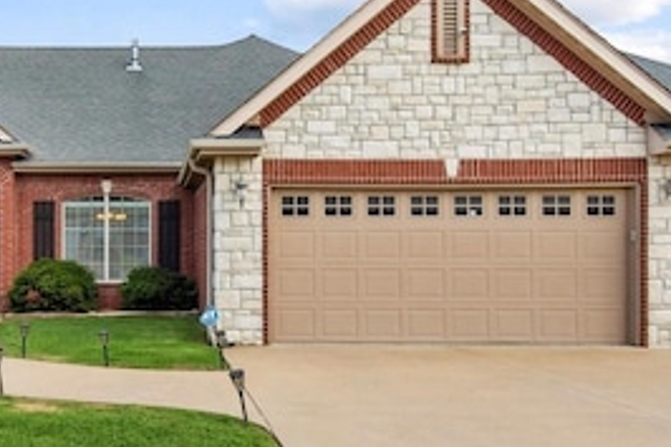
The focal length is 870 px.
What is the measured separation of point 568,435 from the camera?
758 cm

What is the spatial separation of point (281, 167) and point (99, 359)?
4.32m

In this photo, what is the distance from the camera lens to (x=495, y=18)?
14242 millimetres

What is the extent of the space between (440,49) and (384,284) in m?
3.86

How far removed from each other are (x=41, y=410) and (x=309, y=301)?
6621 mm

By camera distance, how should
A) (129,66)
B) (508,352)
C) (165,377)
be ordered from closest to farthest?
(165,377)
(508,352)
(129,66)

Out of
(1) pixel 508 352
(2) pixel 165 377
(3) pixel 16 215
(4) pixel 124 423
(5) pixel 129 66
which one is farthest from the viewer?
(5) pixel 129 66

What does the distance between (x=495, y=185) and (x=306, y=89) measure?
3.40 metres

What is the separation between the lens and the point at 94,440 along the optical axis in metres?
6.71

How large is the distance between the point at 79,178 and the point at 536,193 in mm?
10145

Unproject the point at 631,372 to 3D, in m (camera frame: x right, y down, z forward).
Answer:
(3.81, 1.93, 11.49)

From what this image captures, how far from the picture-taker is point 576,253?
47.3 feet

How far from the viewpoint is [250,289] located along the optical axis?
13756 millimetres

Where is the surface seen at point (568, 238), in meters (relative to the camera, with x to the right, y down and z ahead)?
(3.76, 0.25, 14.41)

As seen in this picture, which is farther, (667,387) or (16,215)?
(16,215)

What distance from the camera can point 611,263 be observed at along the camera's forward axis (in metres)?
14.4

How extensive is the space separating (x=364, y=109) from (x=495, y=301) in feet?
12.3

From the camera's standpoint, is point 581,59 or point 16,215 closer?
point 581,59

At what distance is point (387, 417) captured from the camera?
8.21 m

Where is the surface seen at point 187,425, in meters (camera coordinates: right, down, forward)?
(-1.25, 1.70, 7.29)

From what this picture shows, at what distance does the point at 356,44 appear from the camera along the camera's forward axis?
14.1 metres

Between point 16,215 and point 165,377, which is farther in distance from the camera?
point 16,215

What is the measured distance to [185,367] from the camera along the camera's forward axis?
10992 millimetres
